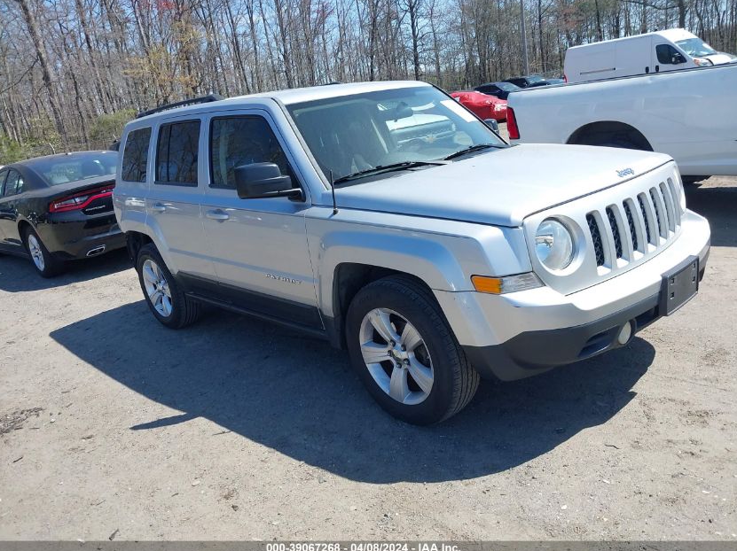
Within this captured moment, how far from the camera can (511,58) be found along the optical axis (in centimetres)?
4646

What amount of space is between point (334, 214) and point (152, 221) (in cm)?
255

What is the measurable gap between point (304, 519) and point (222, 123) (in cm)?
296

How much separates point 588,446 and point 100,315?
554 centimetres

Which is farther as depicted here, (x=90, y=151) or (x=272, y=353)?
(x=90, y=151)

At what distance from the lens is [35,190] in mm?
9424

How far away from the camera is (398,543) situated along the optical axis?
2949mm

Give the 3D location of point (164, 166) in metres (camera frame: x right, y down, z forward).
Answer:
(-1.74, -0.93, 5.63)

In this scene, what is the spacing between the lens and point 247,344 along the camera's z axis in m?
5.61

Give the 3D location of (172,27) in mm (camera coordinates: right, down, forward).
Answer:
(-8515, -10806, 28636)

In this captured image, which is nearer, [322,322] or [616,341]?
[616,341]

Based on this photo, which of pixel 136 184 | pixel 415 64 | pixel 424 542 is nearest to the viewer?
pixel 424 542

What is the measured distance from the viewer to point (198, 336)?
600 centimetres

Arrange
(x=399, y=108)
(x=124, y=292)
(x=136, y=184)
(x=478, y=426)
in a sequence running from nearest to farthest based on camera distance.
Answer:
(x=478, y=426)
(x=399, y=108)
(x=136, y=184)
(x=124, y=292)

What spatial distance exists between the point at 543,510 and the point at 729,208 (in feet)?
20.3

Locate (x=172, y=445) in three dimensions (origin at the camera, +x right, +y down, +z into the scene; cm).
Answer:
(-123, 107, 413)

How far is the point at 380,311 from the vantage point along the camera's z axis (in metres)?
3.76

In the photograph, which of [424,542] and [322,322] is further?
[322,322]

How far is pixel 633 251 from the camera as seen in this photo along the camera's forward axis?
11.8ft

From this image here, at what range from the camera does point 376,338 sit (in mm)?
3965

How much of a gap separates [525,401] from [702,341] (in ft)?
4.56

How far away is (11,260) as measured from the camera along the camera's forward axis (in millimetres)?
11679

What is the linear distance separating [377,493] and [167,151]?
3.59 metres
